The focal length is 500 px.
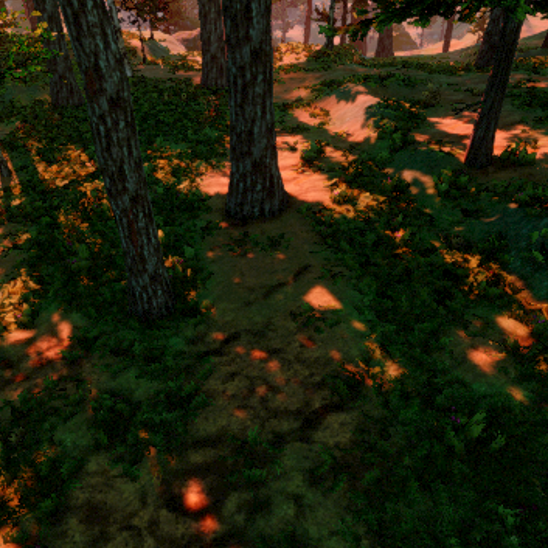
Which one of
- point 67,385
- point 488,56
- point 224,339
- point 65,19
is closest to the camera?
point 65,19

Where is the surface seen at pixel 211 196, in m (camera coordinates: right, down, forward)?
(-1.63, -1.93, 12.59)

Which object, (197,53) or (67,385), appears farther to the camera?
(197,53)

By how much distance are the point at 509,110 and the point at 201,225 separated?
9829 mm

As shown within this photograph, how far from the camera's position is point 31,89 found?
21653mm

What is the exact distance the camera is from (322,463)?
5799 millimetres

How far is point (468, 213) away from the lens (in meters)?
10.5

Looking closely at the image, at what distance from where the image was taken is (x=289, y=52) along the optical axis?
84.3 feet

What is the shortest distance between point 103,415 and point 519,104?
48.1 ft

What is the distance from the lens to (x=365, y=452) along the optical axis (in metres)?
5.91

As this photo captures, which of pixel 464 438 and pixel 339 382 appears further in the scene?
pixel 339 382

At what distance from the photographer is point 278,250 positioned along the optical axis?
32.6 feet

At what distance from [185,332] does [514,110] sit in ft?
39.9

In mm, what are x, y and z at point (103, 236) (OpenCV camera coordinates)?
(-3928, -834, 11015)

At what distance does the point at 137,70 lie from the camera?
26.4 metres

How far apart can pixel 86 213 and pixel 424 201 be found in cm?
793

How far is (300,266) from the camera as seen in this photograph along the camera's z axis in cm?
943

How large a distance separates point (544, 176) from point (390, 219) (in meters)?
3.20

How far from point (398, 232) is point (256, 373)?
460cm

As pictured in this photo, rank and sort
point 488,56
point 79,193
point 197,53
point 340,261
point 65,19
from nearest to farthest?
point 65,19, point 340,261, point 79,193, point 488,56, point 197,53

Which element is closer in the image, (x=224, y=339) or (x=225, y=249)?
(x=224, y=339)

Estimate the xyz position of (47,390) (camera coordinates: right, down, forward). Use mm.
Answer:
(-3407, 1752, 7008)

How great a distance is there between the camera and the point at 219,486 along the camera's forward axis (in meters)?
5.69
